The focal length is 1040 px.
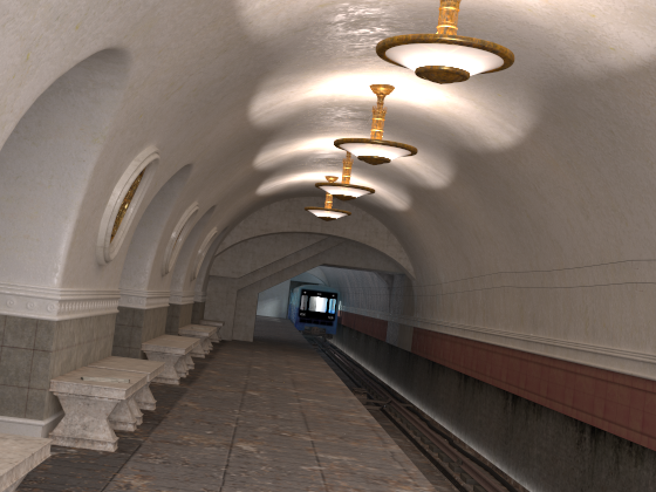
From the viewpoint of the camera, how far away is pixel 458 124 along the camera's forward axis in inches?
529

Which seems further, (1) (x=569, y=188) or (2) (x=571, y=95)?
(1) (x=569, y=188)

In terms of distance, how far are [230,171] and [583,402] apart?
6.49 meters

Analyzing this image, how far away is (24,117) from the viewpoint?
7.69m

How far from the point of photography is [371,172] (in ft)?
66.5

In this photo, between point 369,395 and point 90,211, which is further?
point 369,395

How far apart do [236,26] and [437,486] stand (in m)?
9.30

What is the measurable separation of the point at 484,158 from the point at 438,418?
33.3 feet

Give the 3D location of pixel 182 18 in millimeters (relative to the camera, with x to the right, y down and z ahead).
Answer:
(-1009, -1578, 7105)

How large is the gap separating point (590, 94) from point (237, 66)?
325cm

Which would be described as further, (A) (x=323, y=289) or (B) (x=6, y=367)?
(A) (x=323, y=289)

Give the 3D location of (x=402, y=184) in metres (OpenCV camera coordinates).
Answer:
(1.41, -1.18, 19.99)

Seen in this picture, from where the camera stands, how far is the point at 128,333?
14.0 m

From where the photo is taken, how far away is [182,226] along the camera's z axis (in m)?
15.3

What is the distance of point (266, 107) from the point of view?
1253 cm

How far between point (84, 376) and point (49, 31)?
4.14 meters

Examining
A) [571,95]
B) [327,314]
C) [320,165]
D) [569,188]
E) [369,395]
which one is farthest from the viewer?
[327,314]

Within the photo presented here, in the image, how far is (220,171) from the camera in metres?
15.4

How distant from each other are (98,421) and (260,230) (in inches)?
733

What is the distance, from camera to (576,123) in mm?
10527

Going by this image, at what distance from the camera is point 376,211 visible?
25631 mm

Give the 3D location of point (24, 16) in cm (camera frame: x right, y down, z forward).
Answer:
(-143, -108, 479)

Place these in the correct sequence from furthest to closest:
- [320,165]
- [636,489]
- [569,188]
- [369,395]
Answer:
1. [369,395]
2. [320,165]
3. [569,188]
4. [636,489]
